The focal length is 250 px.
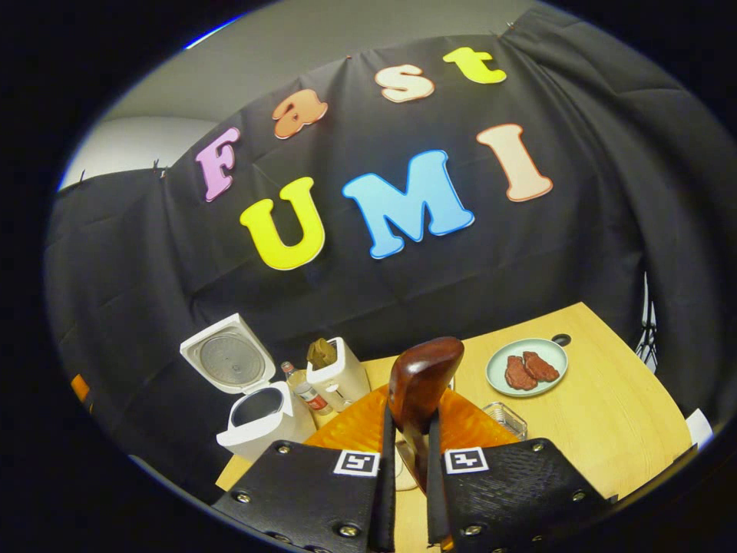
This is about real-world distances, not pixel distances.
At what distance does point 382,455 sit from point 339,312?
31.76 inches

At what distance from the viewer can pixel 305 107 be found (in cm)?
66.5

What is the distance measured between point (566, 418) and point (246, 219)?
1126 mm

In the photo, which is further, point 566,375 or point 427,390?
point 566,375

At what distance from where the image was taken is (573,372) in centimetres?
36.5

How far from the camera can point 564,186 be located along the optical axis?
20.92 inches

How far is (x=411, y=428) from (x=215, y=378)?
2.455 ft

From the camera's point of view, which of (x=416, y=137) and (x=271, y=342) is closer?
(x=416, y=137)

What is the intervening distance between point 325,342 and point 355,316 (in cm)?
18.3

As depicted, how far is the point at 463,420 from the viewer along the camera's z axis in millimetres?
87

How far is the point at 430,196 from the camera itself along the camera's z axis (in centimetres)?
67.4

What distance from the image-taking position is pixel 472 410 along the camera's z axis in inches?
3.65

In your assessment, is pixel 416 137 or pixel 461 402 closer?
pixel 461 402

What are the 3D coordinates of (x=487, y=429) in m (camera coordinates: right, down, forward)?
(0.047, 0.074, 0.076)

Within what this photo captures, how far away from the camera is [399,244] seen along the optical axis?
2.441 ft

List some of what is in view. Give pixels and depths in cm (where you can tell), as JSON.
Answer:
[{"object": "tabletop", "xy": [606, 415]}, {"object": "spoon", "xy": [418, 383], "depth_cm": 8.2}]

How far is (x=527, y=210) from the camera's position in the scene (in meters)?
0.601

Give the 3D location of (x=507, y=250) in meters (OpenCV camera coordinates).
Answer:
(0.419, -0.095, 0.658)
